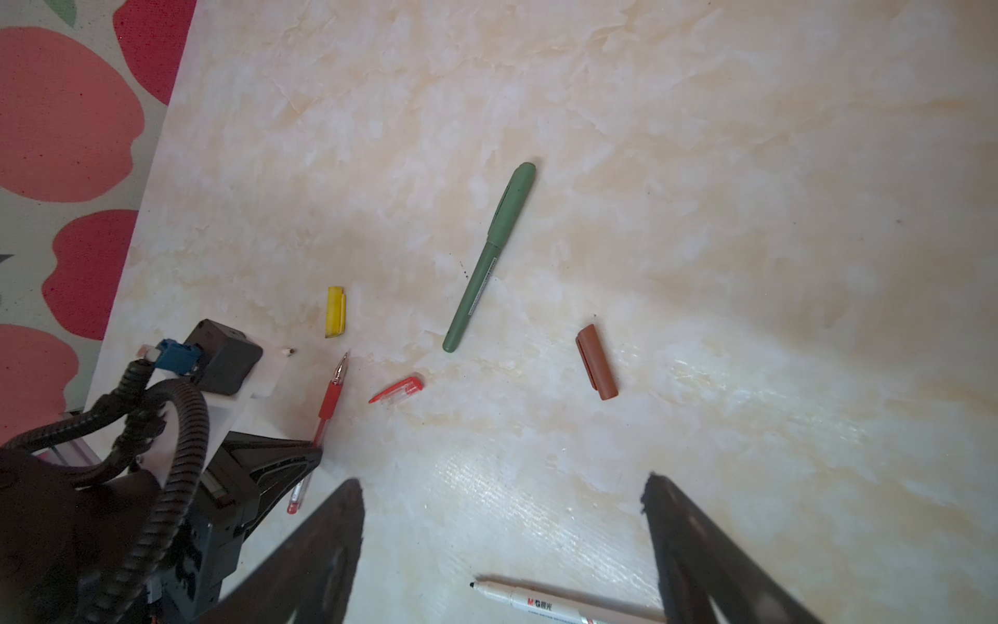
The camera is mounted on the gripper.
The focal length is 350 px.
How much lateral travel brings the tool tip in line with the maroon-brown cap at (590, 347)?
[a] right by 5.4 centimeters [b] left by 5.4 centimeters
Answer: [a] right by 5.4 centimeters
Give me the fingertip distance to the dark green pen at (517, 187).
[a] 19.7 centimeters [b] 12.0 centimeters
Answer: [a] 19.7 centimeters
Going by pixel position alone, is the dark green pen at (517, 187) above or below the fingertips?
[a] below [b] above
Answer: [b] above
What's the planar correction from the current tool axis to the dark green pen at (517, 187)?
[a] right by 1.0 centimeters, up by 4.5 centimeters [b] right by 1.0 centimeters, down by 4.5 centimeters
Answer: [a] right by 1.0 centimeters, up by 4.5 centimeters
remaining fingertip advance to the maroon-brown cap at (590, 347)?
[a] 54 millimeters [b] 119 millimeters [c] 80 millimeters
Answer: [b] 119 millimeters
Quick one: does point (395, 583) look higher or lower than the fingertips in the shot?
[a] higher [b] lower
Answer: [b] lower
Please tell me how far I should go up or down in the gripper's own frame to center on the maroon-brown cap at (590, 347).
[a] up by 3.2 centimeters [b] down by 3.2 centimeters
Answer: [b] down by 3.2 centimeters
